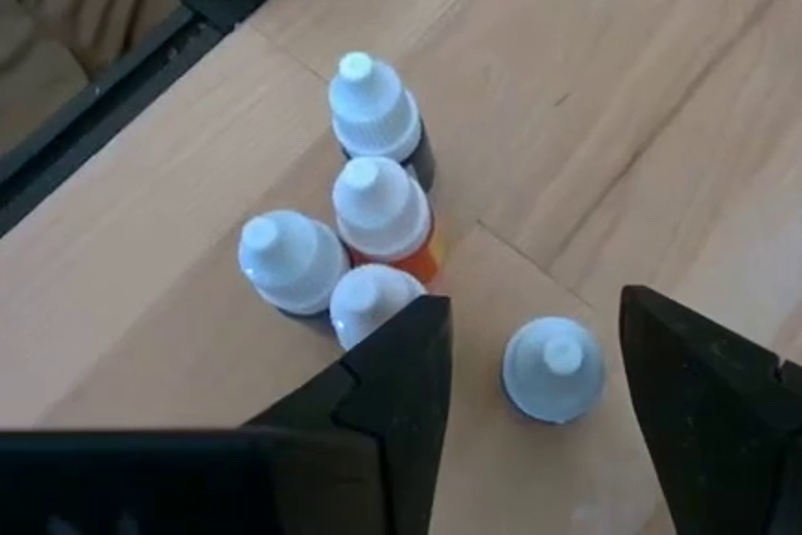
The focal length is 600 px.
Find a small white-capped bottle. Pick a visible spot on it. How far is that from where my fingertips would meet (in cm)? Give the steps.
Where the fingertips would meet: pixel (538, 309), depth ≈ 10.9 cm
Small white-capped bottle: pixel (554, 360), depth ≈ 9.1 cm
Ahead = object depth - fingertip depth = 9.1 - 10.9 = -1.8 cm
Right of the fingertips ≈ 0.1 cm
Down from the fingertips ≈ 0.5 cm
Distance = √(ahead² + right² + down²) = √((-1.8)² + 0.1² + 0.5²) = 1.9 cm
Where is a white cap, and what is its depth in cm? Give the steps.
Position in the image: (295, 264)
Opposite edges: (268, 301), (309, 219)
Size in the image = √((309 - 268)² + (301 - 219)²) = 92 px
Physical size ≈ 1.7 cm
Depth = focal length · physical size / size in the image = 600 · 1.7 / 92 = 11.1 cm
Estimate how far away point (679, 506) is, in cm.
8.4
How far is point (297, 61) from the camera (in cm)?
16.5
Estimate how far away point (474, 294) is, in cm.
14.0
